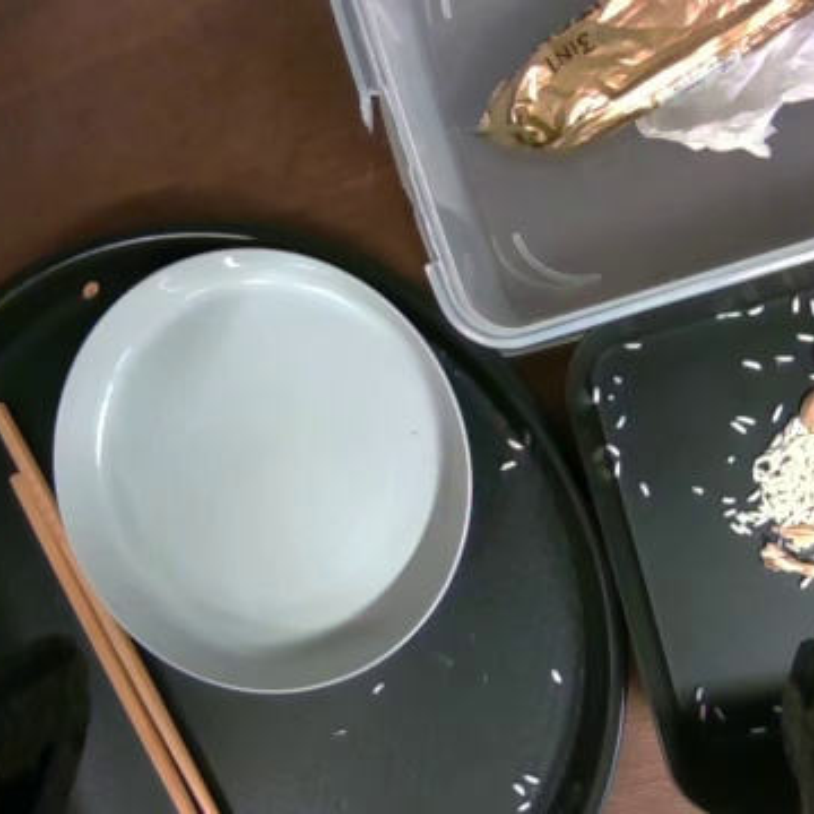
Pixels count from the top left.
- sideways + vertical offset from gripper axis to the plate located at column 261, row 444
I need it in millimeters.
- left 77 mm, down 78 mm
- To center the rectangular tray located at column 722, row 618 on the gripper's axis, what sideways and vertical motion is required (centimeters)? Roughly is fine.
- right 11 cm, down 13 cm
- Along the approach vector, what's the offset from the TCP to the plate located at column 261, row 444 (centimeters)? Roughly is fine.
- around 21 cm
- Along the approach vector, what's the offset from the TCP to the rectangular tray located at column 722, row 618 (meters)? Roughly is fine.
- around 0.16 m
